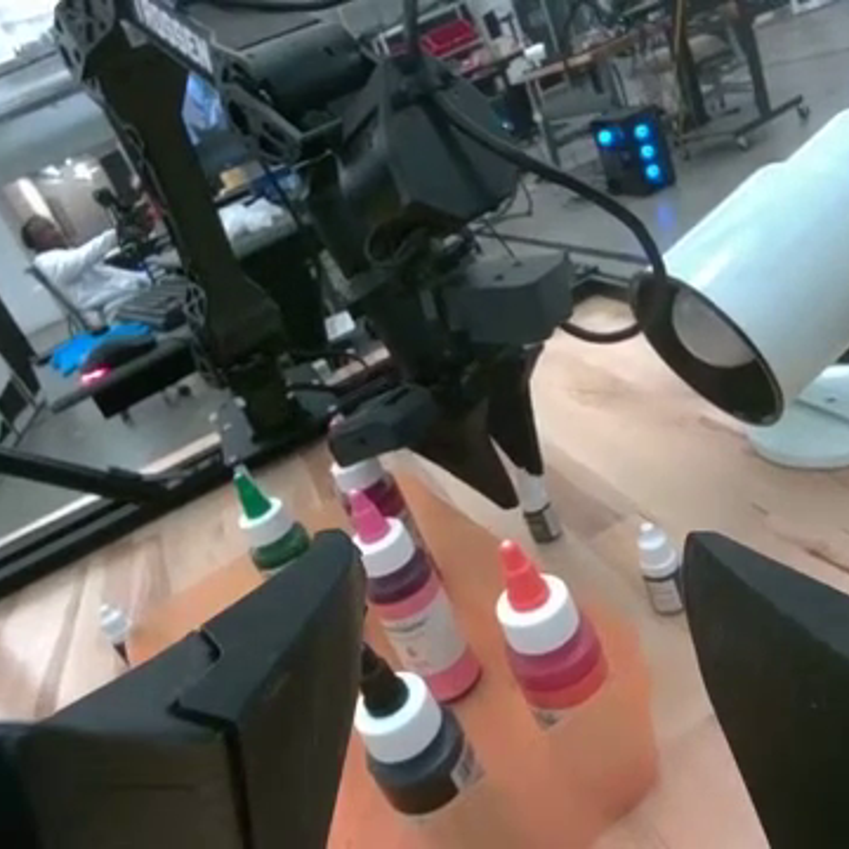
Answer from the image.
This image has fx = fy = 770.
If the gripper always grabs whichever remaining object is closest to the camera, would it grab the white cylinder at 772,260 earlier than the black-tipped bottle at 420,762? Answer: no
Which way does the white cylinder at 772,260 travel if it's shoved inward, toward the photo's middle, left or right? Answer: left
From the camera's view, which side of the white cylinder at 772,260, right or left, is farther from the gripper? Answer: right
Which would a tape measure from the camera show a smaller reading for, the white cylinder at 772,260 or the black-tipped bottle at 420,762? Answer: the black-tipped bottle
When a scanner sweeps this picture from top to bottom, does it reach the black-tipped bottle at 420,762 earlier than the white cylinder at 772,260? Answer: no
